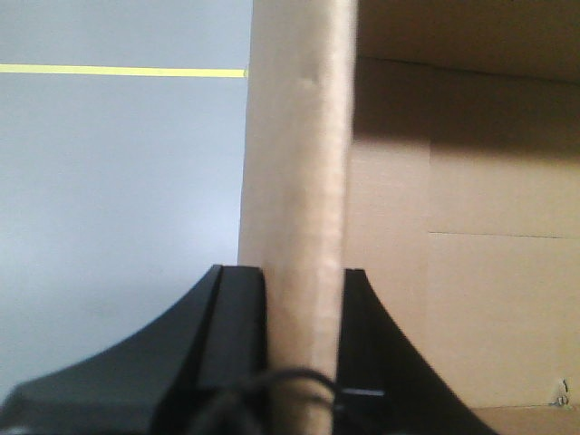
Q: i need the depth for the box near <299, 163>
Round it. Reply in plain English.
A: Looks like 0.09 m.
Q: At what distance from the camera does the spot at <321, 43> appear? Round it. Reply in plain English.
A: Its depth is about 0.09 m.
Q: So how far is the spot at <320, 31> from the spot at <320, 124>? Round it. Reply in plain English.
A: 0.02 m or so.
